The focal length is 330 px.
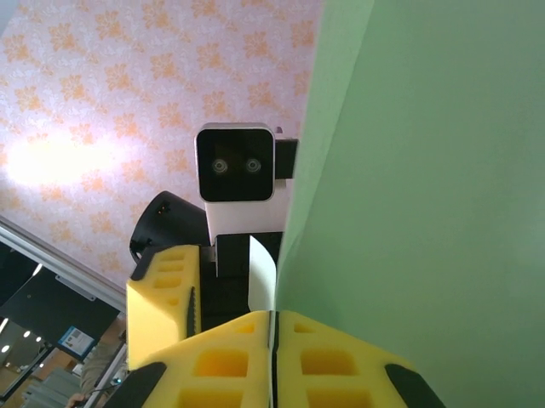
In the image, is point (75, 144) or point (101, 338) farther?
point (101, 338)

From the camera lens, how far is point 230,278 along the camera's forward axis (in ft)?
0.617

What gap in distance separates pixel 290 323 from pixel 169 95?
0.635 m

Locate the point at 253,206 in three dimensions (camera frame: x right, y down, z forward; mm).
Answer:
(-13, 3, 192)

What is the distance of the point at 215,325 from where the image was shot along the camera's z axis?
18.2 centimetres

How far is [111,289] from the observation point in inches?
30.63

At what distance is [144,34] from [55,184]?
373 millimetres

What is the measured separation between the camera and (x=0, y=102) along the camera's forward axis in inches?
26.14

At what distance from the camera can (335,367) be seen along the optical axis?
0.232 ft

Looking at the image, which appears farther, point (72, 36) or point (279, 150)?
point (72, 36)

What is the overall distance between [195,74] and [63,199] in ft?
1.331

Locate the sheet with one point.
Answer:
[426, 170]

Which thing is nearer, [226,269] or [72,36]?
[226,269]

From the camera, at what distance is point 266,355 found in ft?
0.217

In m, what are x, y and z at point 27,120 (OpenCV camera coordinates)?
(-0.507, -0.166, 0.673)

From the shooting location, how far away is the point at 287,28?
22.92 inches

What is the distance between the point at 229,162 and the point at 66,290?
0.871m

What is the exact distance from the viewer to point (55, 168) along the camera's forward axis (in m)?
0.701
